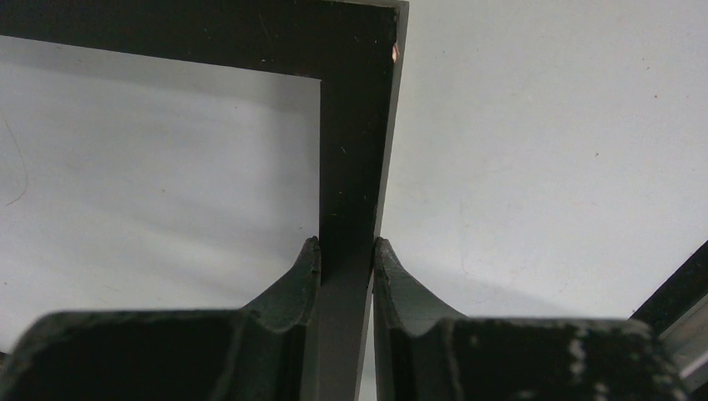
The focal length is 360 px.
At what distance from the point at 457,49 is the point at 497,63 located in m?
0.01

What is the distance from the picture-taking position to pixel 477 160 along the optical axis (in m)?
0.13

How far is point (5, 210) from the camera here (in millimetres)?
217

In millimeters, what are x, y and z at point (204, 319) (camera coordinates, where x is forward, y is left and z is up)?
(33, 14, -11)

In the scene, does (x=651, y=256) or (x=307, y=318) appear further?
(x=651, y=256)

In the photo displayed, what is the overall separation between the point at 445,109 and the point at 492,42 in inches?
0.95

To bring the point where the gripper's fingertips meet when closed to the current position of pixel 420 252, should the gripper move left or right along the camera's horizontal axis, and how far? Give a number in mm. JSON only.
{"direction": "right", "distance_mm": 29}

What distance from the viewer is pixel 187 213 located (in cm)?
17.7

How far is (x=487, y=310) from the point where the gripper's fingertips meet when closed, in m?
0.07

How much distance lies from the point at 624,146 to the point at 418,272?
9.0 centimetres

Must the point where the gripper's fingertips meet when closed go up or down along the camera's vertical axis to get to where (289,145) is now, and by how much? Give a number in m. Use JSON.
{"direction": "up", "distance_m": 0.041}

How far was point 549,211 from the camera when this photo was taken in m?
0.13

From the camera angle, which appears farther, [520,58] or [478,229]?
[478,229]

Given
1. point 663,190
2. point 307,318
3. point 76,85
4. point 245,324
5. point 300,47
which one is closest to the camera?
point 245,324

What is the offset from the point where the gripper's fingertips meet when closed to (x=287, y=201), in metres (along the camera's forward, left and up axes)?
(0.008, 0.029, 0.019)

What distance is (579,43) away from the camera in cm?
10.1

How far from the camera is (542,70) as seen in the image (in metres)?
0.11

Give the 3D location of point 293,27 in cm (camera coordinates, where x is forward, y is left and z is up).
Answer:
(9.3, 1.7, 4.5)

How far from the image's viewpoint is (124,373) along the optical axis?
30 mm

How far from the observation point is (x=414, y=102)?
122mm

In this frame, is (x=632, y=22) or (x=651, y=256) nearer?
(x=632, y=22)

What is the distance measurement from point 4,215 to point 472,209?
27.5 cm

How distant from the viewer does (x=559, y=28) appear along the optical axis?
10.0 centimetres

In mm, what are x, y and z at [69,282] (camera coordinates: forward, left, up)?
(244, 197, -56)

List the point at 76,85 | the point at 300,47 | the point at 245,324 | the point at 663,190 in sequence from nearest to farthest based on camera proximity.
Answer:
the point at 245,324 < the point at 300,47 < the point at 663,190 < the point at 76,85

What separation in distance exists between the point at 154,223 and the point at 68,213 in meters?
0.06

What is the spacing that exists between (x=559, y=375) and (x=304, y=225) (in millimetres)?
138
